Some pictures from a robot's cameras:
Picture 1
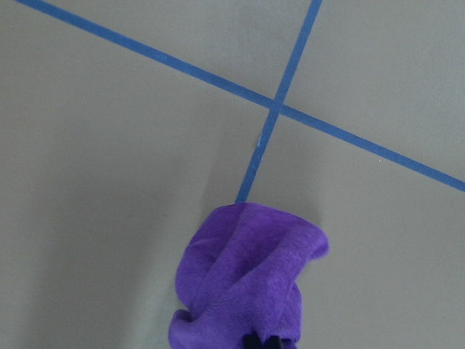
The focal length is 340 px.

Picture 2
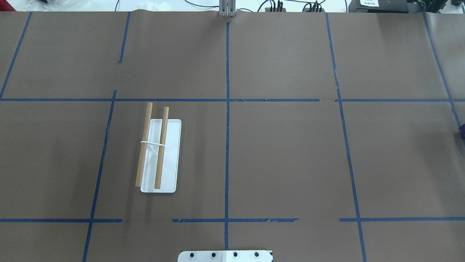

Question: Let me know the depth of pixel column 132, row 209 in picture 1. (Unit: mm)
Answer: 315

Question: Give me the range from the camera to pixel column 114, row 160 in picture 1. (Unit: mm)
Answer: 314

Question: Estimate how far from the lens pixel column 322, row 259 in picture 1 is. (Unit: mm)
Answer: 337

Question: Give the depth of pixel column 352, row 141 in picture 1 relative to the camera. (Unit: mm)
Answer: 345

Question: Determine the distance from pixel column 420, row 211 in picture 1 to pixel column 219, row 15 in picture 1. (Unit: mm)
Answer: 288

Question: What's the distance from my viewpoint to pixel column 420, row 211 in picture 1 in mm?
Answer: 354

